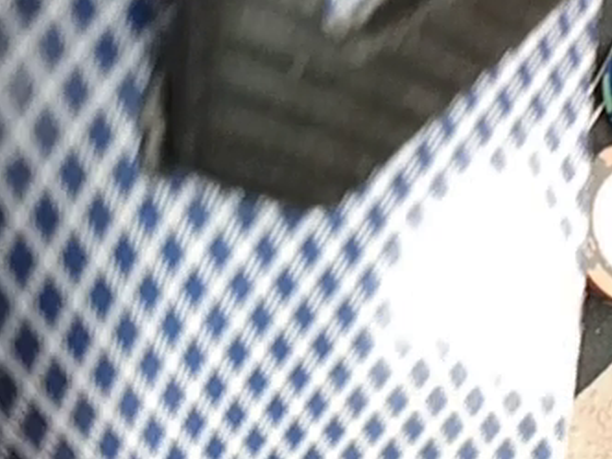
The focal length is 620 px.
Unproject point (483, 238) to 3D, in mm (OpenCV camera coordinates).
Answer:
(18, 1, 60)

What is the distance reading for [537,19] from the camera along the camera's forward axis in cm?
4.6

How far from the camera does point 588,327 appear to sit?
5.58 inches

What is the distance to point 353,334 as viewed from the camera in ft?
0.190

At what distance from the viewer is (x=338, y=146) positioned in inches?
1.87

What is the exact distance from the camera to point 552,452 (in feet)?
0.205

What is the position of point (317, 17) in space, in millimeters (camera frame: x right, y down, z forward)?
(1, -14, 41)

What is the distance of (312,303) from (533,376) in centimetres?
2.5

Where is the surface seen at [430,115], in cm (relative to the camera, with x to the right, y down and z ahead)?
(1.0, -0.9, 4.9)

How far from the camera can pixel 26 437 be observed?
47 mm

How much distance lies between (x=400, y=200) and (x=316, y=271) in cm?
1.0

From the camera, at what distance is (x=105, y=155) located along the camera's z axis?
0.046 m

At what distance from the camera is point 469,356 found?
60mm

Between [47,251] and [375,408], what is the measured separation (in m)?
0.034

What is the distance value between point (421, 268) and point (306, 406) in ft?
0.057

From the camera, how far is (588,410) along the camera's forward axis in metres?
0.141
